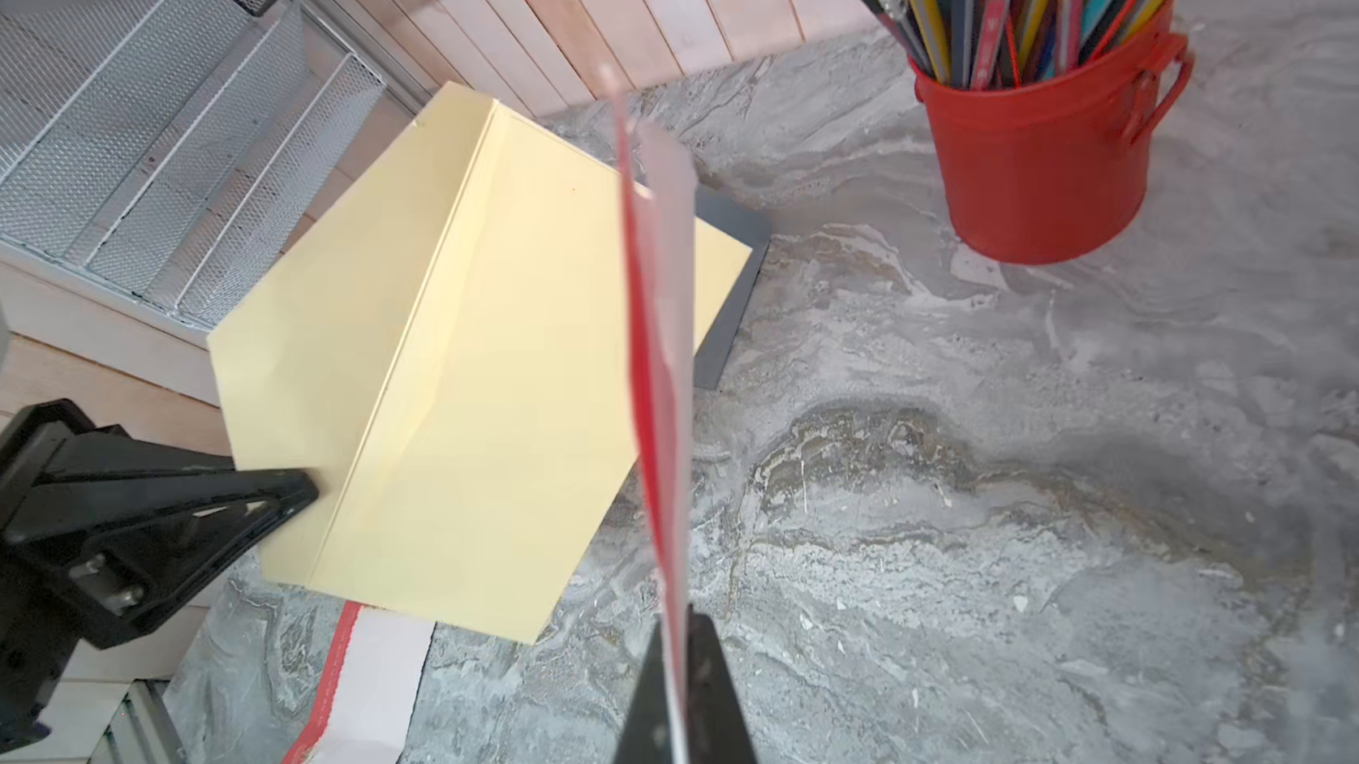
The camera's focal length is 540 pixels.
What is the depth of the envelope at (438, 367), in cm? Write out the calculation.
Real size: about 20.3 cm
Edges: (318, 589), (562, 140)
Size in the image = sqrt((562 - 318)^2 + (589 - 140)^2) = 511 px
Distance = focal length * real size / size in the image = 540 * 20.3 / 511 = 21.5 cm
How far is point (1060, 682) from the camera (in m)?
0.22
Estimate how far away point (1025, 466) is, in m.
0.26
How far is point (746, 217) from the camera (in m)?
0.42
